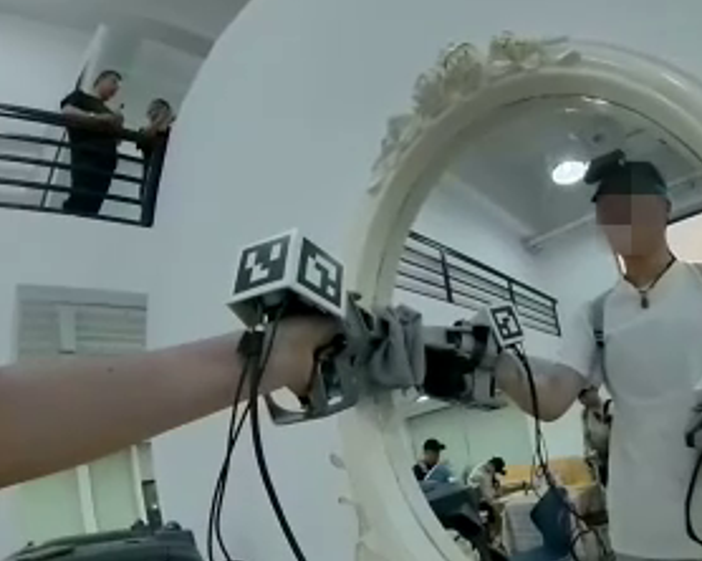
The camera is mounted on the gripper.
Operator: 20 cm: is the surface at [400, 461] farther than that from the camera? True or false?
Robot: true
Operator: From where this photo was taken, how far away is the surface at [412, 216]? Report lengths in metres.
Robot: approximately 0.542 m
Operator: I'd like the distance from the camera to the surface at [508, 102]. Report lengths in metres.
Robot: approximately 0.423 m
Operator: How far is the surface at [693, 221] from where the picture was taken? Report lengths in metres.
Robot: approximately 0.252 m
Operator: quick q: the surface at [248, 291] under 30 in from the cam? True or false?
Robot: true
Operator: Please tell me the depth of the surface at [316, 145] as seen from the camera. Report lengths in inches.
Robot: approximately 29.4 in
